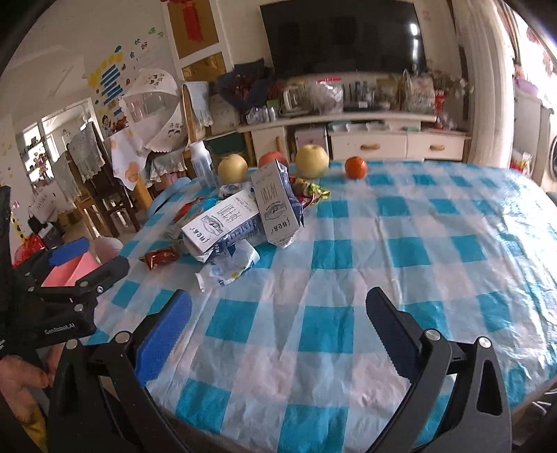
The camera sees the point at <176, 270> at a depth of 0.3 m.
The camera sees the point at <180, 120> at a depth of 1.2 m.
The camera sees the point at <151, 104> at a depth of 1.3 m.
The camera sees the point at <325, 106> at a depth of 1.2 m.
